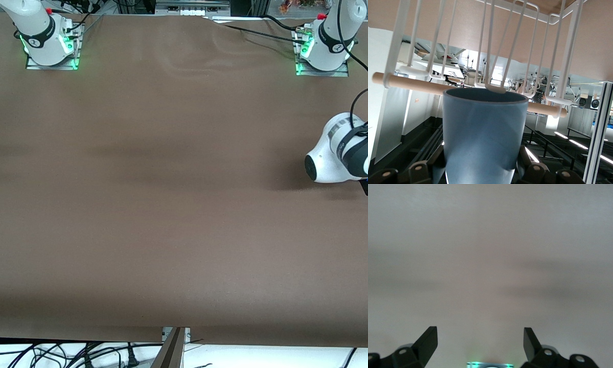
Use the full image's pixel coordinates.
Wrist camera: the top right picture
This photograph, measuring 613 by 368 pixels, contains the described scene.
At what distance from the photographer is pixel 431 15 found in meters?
0.363

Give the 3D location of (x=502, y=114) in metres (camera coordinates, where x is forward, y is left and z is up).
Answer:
(0.099, -0.007, -0.014)

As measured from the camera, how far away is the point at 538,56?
0.508m

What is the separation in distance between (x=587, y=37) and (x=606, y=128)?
0.641 meters

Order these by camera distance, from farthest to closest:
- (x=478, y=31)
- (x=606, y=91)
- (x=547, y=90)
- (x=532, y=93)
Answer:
(x=606, y=91) → (x=478, y=31) → (x=532, y=93) → (x=547, y=90)

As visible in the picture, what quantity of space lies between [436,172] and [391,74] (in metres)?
0.119

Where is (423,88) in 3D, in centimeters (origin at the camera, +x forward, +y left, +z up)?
(17.4, 8.0, 0.7)

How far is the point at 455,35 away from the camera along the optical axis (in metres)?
0.473

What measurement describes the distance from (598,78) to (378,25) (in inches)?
36.51

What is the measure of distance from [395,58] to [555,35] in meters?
0.317

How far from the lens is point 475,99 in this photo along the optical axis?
0.529 ft

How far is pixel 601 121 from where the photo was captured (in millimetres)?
750

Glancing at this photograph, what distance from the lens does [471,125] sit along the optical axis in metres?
0.100

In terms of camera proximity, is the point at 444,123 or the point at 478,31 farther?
the point at 478,31

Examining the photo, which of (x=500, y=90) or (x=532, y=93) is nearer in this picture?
(x=500, y=90)

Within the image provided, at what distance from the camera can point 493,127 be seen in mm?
100

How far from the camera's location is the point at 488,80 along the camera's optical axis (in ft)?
0.586

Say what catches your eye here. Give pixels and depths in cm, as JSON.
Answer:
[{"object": "cup", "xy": [483, 134], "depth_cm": 10.1}]
